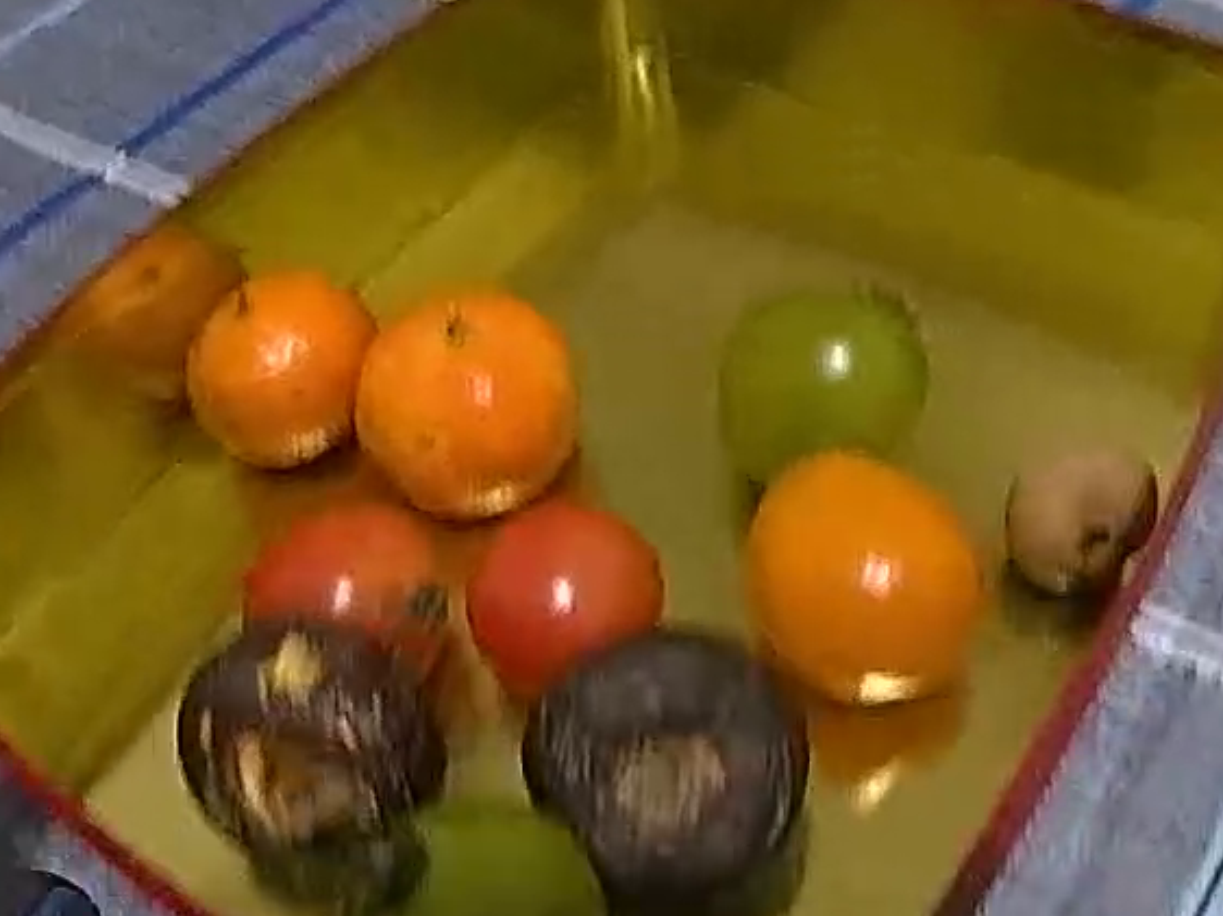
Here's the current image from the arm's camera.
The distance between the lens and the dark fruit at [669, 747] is 18.0 centimeters.
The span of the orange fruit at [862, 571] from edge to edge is 3.6 centimeters.
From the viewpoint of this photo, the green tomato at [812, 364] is 21.6 centimeters away.
